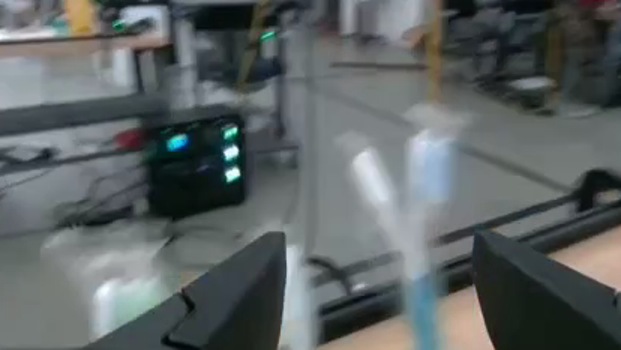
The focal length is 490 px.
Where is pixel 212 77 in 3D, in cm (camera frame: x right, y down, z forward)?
(-64.3, -64.2, 321.4)

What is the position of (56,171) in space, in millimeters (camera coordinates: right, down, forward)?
(-1512, -19, 2952)

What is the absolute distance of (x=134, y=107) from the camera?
2.361m

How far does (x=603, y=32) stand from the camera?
13.050ft

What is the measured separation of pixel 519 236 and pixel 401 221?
0.905 ft

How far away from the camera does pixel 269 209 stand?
8.147 feet

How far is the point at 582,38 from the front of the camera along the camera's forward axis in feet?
13.294

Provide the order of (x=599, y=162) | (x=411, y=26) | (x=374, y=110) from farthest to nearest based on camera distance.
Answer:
(x=411, y=26) > (x=374, y=110) > (x=599, y=162)

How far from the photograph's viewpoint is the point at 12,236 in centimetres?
227.9

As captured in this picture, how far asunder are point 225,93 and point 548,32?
2.954 metres

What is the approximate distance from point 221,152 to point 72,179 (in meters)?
1.005

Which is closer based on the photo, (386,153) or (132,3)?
(132,3)

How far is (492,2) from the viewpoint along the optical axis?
4254mm

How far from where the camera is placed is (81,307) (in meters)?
1.792

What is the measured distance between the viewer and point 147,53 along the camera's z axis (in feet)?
8.329

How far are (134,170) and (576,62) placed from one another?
147.09 inches

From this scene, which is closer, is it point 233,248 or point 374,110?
point 233,248

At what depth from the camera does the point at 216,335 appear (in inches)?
2.56

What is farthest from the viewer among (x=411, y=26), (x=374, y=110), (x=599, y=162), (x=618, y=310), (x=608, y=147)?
(x=411, y=26)

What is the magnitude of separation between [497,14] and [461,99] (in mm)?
825

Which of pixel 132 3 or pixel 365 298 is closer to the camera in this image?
pixel 365 298

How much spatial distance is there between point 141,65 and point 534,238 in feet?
8.133

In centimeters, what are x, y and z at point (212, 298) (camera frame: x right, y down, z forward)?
(-1.5, 1.9, 7.4)
